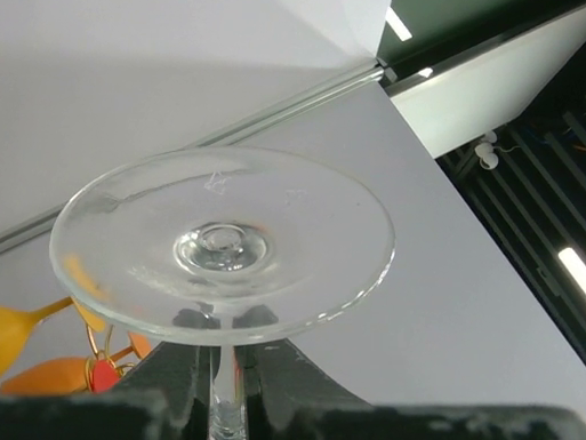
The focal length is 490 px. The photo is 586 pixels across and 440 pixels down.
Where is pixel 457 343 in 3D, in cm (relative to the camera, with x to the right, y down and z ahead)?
(26.8, 20.5, 83.6)

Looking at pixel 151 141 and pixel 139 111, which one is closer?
pixel 139 111

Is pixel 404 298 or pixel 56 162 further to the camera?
pixel 404 298

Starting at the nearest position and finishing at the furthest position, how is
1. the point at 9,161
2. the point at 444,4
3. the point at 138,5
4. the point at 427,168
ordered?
the point at 138,5, the point at 9,161, the point at 427,168, the point at 444,4

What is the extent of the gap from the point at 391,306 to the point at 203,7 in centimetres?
55.0

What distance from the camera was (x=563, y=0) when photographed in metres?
1.659

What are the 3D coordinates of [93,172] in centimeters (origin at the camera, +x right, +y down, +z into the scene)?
(-35.1, -8.4, 83.5)

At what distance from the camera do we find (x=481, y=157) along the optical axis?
8.866 ft

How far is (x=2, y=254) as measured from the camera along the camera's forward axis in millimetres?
841

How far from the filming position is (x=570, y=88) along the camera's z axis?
7.942ft

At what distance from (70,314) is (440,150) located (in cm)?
179.2

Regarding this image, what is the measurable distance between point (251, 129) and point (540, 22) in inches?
45.40

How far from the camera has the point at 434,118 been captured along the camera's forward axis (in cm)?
180.3

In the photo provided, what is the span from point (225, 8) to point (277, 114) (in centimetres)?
29.6

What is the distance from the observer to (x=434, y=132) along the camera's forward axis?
1.944 metres

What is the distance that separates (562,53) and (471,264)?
1.414m

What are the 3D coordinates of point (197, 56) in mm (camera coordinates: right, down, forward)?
(-145, -242, 734)

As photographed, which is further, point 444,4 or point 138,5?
point 444,4

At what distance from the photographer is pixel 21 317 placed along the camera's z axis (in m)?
0.415

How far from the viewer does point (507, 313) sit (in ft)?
2.829

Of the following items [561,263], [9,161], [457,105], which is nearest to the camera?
[9,161]

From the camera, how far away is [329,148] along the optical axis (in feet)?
3.138

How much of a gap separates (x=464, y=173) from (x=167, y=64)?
8.218ft
